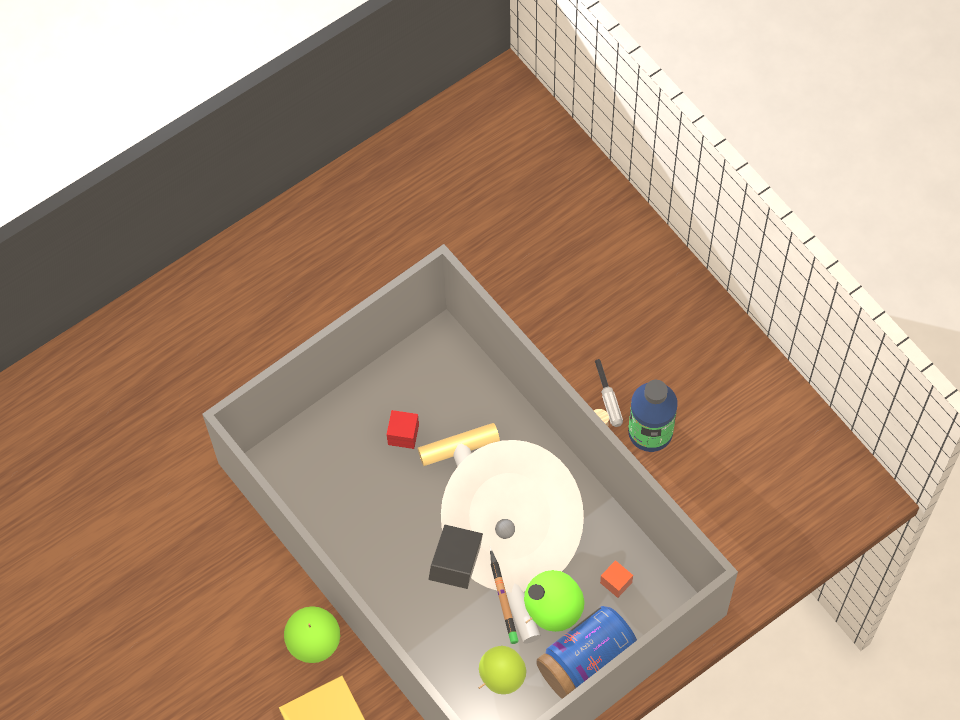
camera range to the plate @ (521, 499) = 2.90 m
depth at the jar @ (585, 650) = 2.78 m
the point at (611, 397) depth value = 3.00 m
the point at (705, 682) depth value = 3.47 m
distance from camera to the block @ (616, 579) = 2.87 m
